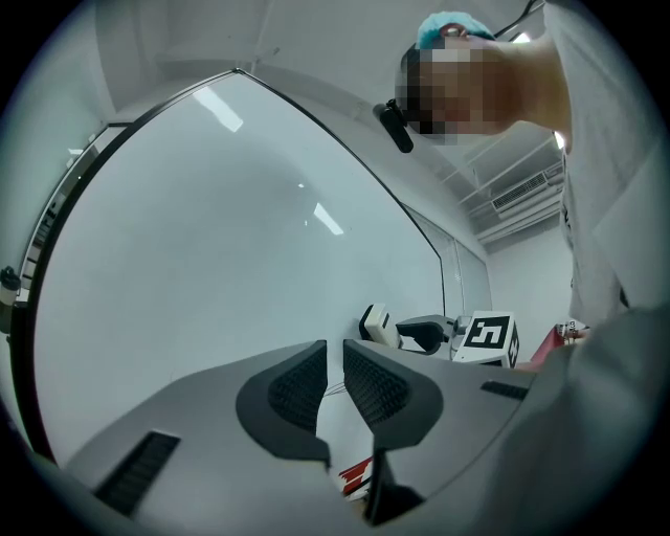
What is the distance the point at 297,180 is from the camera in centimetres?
25.4

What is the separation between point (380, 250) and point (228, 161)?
14.04 inches

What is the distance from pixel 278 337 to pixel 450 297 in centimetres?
164.3

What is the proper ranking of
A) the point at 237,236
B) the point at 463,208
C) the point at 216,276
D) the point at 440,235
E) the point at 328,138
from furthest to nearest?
the point at 463,208
the point at 440,235
the point at 328,138
the point at 237,236
the point at 216,276

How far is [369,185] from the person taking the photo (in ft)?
1.39

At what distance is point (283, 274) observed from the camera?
20.8cm

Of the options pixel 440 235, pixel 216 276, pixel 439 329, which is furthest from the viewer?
pixel 440 235

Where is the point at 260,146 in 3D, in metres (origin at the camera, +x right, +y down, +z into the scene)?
(-0.126, -0.202, 0.213)

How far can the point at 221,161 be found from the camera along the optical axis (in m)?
0.17

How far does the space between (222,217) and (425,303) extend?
65.4 cm

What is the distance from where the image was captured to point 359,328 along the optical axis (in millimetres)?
255

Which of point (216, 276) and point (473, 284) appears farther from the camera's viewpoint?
point (473, 284)

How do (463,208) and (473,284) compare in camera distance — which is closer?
(473,284)

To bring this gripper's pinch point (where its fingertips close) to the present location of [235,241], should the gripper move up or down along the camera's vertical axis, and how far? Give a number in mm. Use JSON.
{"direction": "up", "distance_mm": 84}

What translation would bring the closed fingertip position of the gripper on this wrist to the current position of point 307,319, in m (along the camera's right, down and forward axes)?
(-0.048, 0.024, 0.109)

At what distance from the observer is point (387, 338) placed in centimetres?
24.2

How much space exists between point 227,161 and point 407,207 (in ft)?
5.07

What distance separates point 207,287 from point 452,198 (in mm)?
2953

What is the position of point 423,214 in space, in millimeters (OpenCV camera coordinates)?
(931, -552, 1496)

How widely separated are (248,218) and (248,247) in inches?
1.60

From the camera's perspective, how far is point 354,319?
28.1 cm

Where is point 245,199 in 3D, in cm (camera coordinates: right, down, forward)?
(-12.1, -9.1, 18.9)

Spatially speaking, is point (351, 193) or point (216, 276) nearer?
point (216, 276)

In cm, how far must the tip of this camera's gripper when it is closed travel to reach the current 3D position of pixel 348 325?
16.8

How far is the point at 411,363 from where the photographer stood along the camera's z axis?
0.06m

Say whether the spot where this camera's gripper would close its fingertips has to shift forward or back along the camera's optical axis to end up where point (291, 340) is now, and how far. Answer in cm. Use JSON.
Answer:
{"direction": "forward", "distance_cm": 8.7}

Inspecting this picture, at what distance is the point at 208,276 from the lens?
0.15 metres
